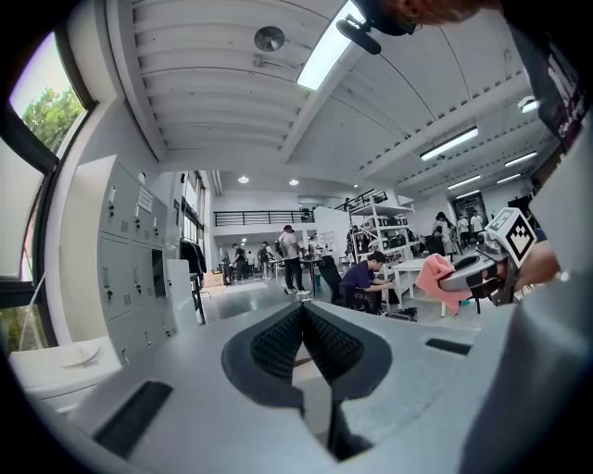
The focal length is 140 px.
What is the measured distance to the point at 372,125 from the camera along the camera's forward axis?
1.603 meters

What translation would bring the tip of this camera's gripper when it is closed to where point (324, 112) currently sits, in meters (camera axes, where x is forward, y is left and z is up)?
(1.299, -0.320, 1.601)

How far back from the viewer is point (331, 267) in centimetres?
218.7

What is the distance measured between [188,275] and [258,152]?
1987 mm

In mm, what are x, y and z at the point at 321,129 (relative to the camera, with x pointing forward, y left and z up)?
(1697, -332, 1514)

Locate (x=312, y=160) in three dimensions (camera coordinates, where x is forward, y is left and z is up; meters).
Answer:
(2.391, -0.260, 1.381)

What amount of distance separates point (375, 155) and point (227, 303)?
4.277 metres

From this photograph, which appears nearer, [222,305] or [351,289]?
[351,289]

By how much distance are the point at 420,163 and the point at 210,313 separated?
5.577m

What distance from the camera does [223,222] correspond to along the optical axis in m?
4.788

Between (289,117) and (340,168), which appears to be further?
(340,168)

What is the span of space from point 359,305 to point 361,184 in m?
2.575

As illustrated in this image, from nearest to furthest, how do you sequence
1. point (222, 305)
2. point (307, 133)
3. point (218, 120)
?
point (218, 120) → point (307, 133) → point (222, 305)

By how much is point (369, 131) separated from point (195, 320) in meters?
3.625

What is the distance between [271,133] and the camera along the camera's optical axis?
1663mm

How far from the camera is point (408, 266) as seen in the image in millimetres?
1821

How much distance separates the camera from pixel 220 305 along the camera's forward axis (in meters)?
2.449

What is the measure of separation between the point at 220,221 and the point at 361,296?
5.000m

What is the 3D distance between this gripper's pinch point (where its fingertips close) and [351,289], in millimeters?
1917

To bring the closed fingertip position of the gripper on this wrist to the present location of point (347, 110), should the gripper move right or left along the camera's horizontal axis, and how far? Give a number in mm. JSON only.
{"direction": "right", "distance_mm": 618}

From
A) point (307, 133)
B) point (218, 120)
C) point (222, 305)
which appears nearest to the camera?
point (218, 120)

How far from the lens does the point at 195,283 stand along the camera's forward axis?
83.06 inches

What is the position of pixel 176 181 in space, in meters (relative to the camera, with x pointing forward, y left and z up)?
(2.026, 2.268, 1.000)

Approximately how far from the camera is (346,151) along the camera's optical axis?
2.213 metres

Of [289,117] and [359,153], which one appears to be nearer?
[289,117]

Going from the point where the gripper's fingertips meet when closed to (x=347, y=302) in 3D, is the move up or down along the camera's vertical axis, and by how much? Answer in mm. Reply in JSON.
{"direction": "down", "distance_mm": 869}

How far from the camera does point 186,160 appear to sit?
1.524 meters
